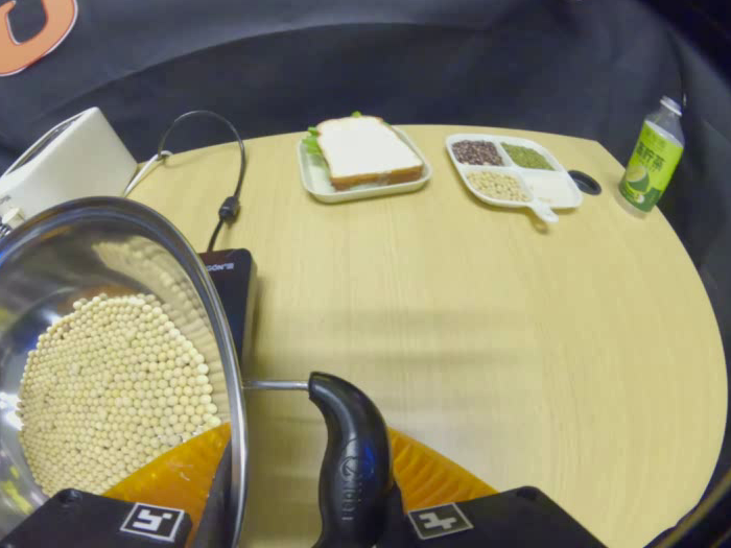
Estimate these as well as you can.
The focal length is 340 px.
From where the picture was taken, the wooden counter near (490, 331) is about 275 millimeters away.
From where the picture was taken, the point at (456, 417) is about 230 millimeters away.
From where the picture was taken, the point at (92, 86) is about 381 millimeters away.
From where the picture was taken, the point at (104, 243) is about 165 millimeters away.
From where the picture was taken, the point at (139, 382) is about 157 millimeters away.
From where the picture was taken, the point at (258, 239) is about 353 millimeters away.
